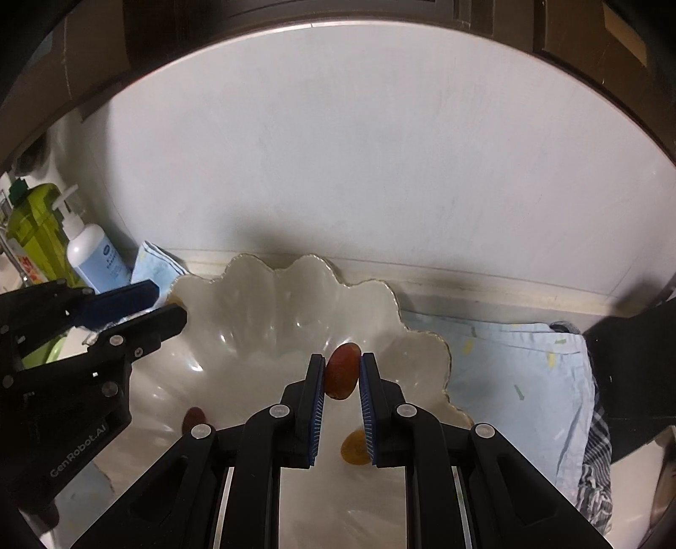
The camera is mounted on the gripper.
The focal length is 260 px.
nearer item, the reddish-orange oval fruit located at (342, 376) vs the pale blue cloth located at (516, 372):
The reddish-orange oval fruit
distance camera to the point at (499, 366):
203 millimeters
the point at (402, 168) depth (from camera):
151 millimeters
